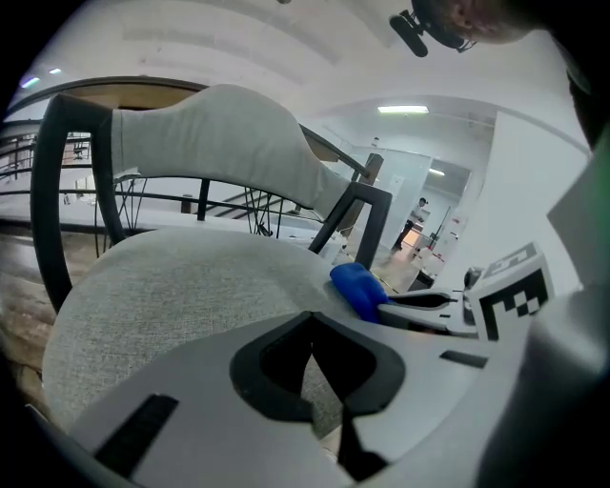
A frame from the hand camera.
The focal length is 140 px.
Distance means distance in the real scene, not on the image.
<question>Now find how far the point at (315, 245) is from the point at (391, 141). Reply in plain English.</question>
<answer>Measured point to point, the point at (391, 141) and the point at (315, 245) are 4189 mm apart.</answer>
<question>From the camera, how far is the cloth near (358, 287)? Reply in plain English.</question>
<answer>The distance between the camera and the cloth near (358, 287) comes out to 193 mm.</answer>
<question>Who's closer to the camera, the point at (176, 236) or the point at (415, 133)? Reply in plain English.</question>
<answer>Checking the point at (176, 236) against the point at (415, 133), the one with less depth is the point at (176, 236).</answer>
<question>What's the camera depth reading for the point at (416, 282)? Reply in plain English.</question>
<answer>The range from the camera to the point at (416, 282) is 1495 mm.</answer>
